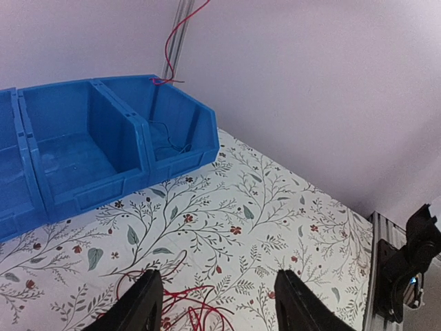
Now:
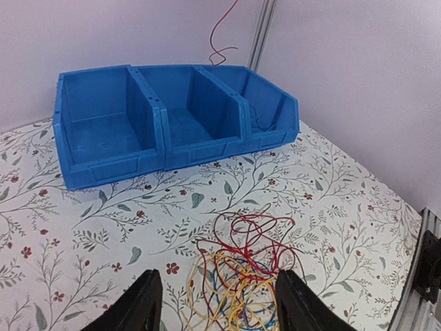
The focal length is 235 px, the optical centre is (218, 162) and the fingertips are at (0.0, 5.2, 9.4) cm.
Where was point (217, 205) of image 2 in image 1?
[119, 261]
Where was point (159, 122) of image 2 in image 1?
[30, 167]
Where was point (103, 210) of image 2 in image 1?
out of view
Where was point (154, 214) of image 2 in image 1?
[45, 283]
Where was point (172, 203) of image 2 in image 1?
[65, 266]
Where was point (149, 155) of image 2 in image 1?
[25, 211]
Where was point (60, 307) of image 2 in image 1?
out of view
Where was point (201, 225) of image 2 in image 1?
[101, 293]
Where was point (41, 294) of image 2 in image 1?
out of view
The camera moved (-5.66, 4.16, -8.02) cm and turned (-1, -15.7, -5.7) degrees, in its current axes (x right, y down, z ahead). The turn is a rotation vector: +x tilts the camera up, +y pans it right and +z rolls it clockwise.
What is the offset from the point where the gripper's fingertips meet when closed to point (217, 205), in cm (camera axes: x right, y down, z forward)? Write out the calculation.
Match in image 1: (119, 261)
Lens distortion: too large to triangulate
Depth ≈ 35.8 cm
Right of the camera = (x - centre x) × depth / focal length = (217 - 218) × 35.8 / 235 = -0.2 cm
Down from the camera = (y - centre y) × depth / focal length = (205 - 162) × 35.8 / 235 = 6.6 cm
From the fingertips = (right, down, depth) - fingertips = (-0.2, 6.6, 35.8) - (0.0, 5.2, 9.4) = (-0.2, 1.4, 26.4) cm
Between the fingers? no
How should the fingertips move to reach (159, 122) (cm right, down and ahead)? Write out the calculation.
Match in image 1: (30, 167)
Lens distortion: too large to triangulate
Depth ≈ 32.6 cm
Right of the camera ≈ -8.4 cm
Down from the camera ≈ -5.7 cm
From the fingertips = (right, down, depth) - fingertips = (-8.4, -5.7, 32.6) - (0.0, 5.2, 9.4) = (-8.4, -10.9, 23.2) cm
Between the fingers? no
